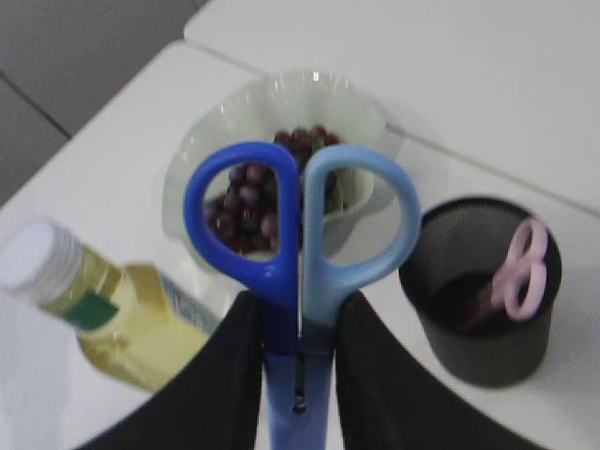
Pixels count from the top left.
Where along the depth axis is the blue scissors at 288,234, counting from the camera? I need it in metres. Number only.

0.10

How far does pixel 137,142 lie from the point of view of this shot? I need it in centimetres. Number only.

61

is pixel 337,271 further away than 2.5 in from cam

Yes.

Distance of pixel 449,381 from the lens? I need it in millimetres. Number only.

321

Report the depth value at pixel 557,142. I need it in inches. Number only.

15

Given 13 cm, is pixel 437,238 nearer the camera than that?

No.

